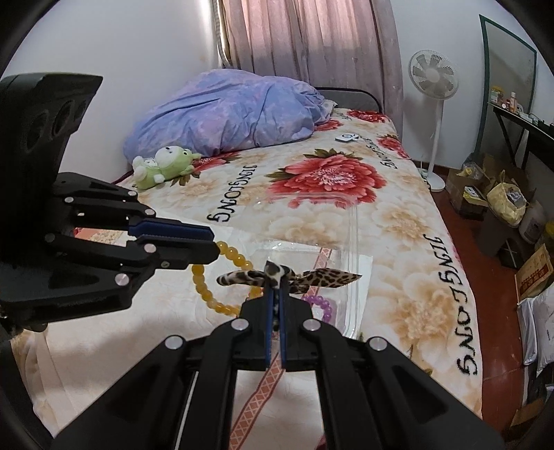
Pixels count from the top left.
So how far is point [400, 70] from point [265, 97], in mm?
983 mm
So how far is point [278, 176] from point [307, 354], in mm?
500 mm
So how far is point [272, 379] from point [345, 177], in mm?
453 mm
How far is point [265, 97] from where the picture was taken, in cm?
69.4 cm
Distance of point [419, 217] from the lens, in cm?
37.7 cm
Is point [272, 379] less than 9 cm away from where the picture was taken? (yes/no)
no
